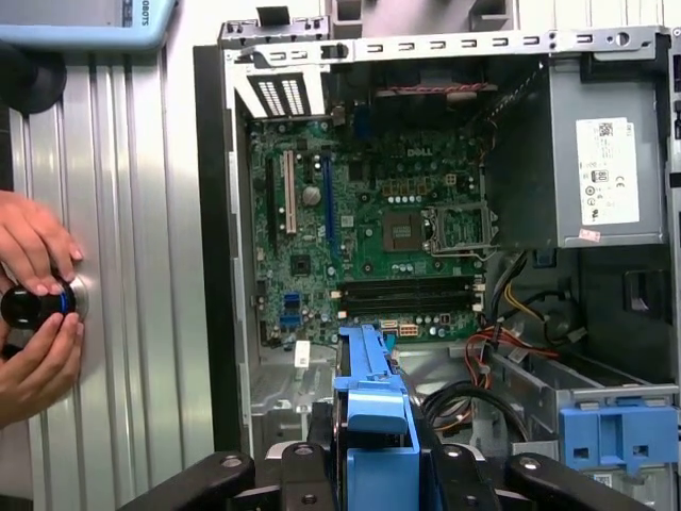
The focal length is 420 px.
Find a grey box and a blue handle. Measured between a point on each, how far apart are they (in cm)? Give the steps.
Grey box: pixel (596, 160), depth ≈ 30.9 cm
Blue handle: pixel (617, 437), depth ≈ 30.1 cm
Difference across the image ≈ 20.2 cm
Depth difference = 30.9 − 30.1 = 0.8 cm
Total distance = √(difference across the image² + depth difference²) = √(20.2² + 0.8²) = 20.2 cm
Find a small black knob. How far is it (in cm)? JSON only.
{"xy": [32, 303], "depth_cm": 42.3}
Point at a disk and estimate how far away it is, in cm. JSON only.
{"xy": [372, 416], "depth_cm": 12.1}
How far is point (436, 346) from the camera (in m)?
0.46
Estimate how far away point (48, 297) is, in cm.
42.8
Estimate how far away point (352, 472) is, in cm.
11.6
